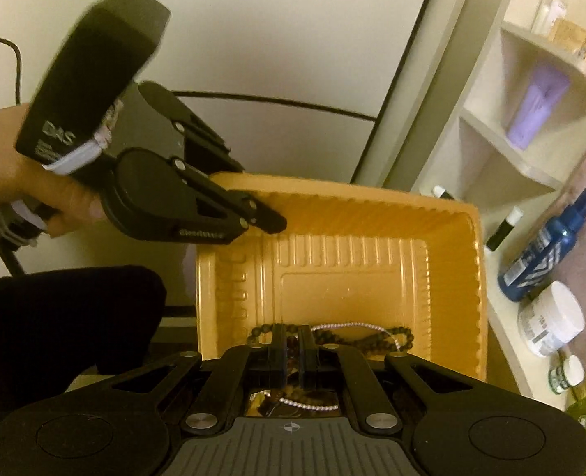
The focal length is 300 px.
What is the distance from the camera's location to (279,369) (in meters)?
0.09

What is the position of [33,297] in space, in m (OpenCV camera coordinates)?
(-0.307, 0.063, 0.261)

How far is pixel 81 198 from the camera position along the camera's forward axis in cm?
12.5

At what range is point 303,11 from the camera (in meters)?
0.37

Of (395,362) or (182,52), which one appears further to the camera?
(182,52)

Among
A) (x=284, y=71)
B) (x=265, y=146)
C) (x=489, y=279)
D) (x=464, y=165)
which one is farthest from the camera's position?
(x=265, y=146)

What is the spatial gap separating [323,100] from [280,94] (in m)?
0.07

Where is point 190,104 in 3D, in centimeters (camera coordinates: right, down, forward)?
(-17.1, -22.8, 46.3)

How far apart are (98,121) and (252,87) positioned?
0.43m

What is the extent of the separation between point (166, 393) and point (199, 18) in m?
0.49

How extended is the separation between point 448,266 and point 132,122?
30.1 centimetres

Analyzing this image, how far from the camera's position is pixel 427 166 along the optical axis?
0.36 meters

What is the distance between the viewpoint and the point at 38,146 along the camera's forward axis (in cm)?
8.1

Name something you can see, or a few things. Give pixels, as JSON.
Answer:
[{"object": "brown bead chain", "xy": [292, 355]}]

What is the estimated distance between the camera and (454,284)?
0.929ft

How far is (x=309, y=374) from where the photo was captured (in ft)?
0.28

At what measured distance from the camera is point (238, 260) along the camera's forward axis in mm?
249

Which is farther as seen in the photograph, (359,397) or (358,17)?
(358,17)
